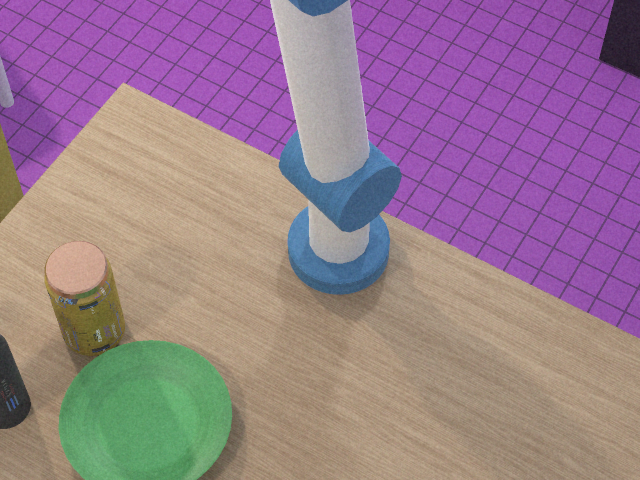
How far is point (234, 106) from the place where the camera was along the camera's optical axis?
2782 mm

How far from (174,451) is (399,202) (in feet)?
3.682

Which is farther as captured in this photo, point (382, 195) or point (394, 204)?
point (394, 204)

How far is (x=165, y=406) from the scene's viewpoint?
5.453 feet

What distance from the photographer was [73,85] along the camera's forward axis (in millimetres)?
2812

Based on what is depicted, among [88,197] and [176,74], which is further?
[176,74]

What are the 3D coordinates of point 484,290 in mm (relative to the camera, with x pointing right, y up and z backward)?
(210, -65, -1753)

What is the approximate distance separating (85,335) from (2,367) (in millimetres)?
136

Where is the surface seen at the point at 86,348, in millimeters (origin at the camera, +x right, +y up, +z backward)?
(-286, -133, -1681)

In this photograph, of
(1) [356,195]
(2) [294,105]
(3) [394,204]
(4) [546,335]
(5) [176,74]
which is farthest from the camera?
(5) [176,74]

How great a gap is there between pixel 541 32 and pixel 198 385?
1494mm

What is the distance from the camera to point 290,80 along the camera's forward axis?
1.427 m

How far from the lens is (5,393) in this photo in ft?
5.196

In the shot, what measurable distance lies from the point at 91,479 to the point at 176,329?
22.8cm

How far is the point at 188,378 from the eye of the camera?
1.676m

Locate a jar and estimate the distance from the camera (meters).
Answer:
(84, 298), 1.590 meters

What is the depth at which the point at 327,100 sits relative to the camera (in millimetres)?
1429

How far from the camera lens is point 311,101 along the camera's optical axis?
1.434 m
